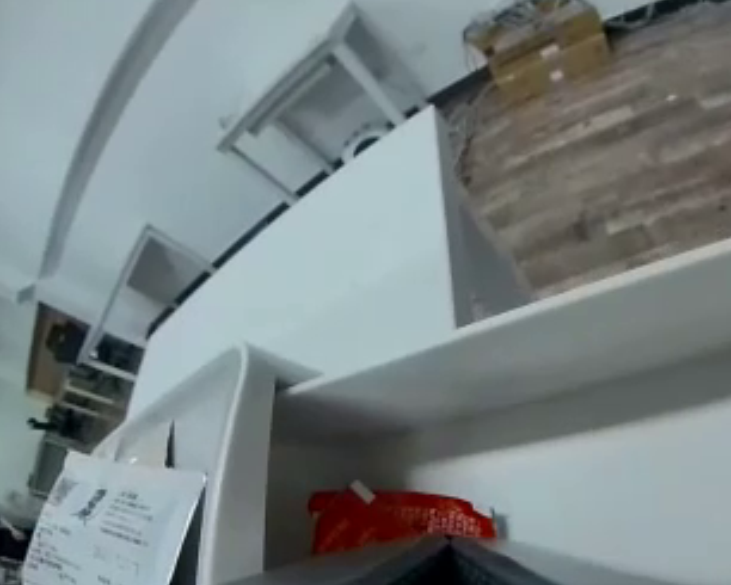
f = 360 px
Which is closer to where the photo was taken from, the spot at [679, 168] or the spot at [197, 278]?

The spot at [679, 168].

Who's farther from the camera here, the spot at [333, 347] or the spot at [220, 192]?

The spot at [220, 192].

The spot at [216, 53] closer than the spot at [235, 173]? Answer yes or no.

Yes.

How far off is the spot at [498, 94] from the spot at [220, 192]?

Around 1.96 m.

In three-dimensional space, how far apart are the spot at [679, 168] and the spot at [333, 347]?

Around 1.27 m.

